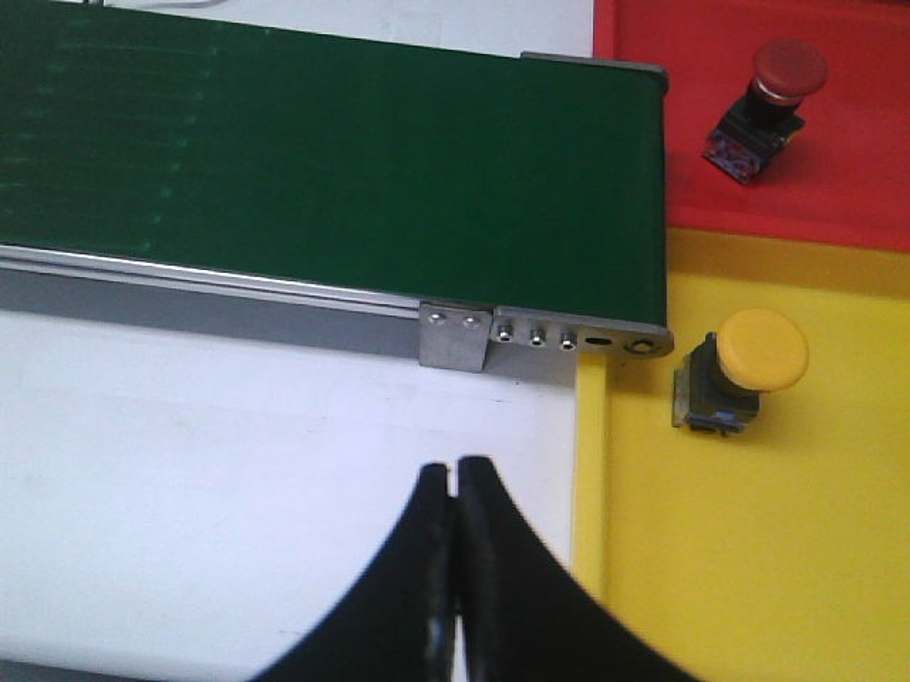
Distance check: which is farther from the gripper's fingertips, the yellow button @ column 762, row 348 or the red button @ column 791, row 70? The red button
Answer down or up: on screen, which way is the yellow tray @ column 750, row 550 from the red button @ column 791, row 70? Down
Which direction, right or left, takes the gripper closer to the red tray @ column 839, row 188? Right
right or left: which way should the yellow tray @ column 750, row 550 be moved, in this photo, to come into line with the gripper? Left
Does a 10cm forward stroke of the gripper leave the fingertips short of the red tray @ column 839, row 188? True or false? True
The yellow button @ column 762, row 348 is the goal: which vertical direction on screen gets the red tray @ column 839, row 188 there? Down
